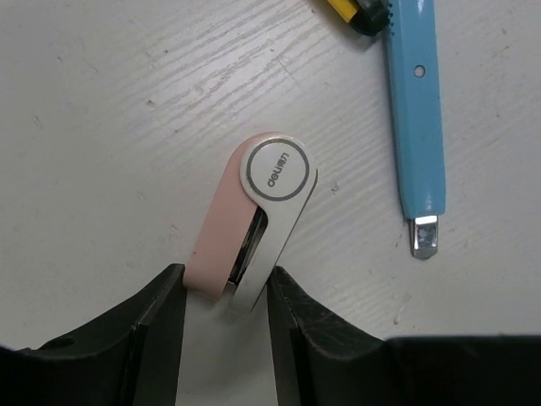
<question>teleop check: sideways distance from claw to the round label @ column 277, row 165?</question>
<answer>1.8 cm right</answer>
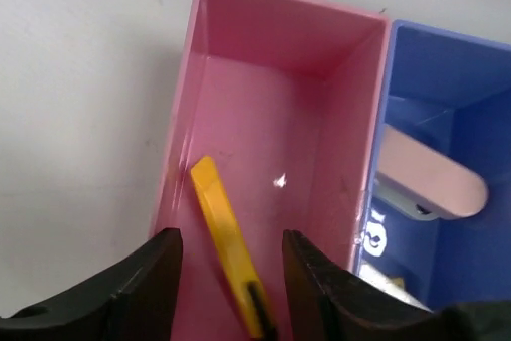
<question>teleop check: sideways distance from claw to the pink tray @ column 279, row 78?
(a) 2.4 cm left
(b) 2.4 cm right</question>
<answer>(b)</answer>
